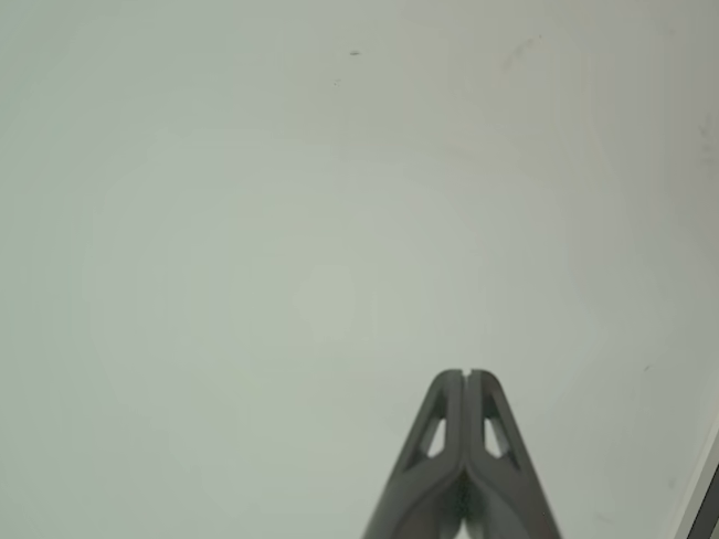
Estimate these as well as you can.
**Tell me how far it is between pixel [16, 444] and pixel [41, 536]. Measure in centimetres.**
Approximately 18.1 cm.

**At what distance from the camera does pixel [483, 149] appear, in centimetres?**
Roughly 59.8 cm.

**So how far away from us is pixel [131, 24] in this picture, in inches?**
Maybe 24.0 in.

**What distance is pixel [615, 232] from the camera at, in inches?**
Around 23.8 in.

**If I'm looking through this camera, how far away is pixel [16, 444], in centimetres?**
That's 82.1 cm.

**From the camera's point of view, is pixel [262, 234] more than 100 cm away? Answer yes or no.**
No

